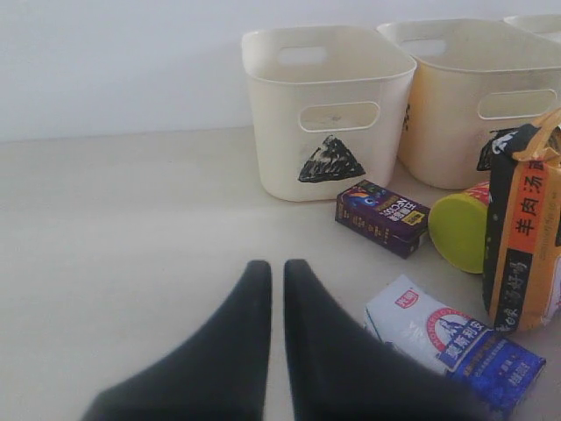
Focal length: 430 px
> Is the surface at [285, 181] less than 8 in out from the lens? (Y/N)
N
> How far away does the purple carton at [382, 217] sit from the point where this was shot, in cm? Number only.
40.1
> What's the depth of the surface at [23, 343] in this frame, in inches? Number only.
13.0
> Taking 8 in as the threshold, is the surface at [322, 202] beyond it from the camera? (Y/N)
Y
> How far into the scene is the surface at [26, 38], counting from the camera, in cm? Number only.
58.1
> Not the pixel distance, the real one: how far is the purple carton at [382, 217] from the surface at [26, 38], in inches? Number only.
20.5
